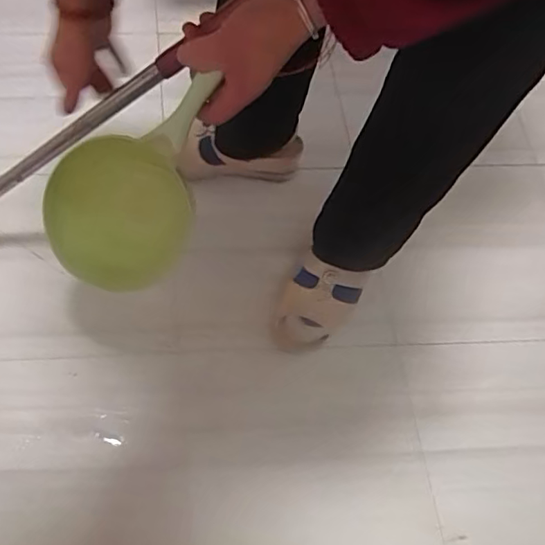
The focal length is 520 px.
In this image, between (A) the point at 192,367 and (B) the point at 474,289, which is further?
(B) the point at 474,289

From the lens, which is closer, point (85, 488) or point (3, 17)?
point (85, 488)

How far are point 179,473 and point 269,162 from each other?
47.3 centimetres

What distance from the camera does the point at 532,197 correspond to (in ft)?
3.12

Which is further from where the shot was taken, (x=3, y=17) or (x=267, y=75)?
(x=3, y=17)

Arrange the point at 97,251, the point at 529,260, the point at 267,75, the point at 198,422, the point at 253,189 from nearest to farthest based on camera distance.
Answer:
the point at 267,75, the point at 97,251, the point at 198,422, the point at 253,189, the point at 529,260

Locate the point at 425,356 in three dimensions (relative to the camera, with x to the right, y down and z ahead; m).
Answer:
(0.197, 0.119, 0.753)

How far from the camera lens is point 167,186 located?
548 mm

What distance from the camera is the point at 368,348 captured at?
734 millimetres

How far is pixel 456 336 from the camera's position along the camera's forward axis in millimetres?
889

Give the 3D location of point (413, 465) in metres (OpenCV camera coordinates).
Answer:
(0.171, 0.249, 0.687)

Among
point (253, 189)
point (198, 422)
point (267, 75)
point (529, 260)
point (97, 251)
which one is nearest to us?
point (267, 75)

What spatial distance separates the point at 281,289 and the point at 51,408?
1.135ft

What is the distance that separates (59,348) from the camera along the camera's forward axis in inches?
25.17

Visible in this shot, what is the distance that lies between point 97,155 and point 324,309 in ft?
1.16

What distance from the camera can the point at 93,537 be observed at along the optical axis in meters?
0.54

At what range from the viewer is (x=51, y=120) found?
2.596 ft

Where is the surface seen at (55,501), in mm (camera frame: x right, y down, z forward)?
(-254, 271, 548)

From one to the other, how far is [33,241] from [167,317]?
230mm

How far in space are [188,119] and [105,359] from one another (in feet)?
1.11

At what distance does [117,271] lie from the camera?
1.733ft

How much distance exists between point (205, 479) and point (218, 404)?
9.7 cm

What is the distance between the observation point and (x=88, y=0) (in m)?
0.49
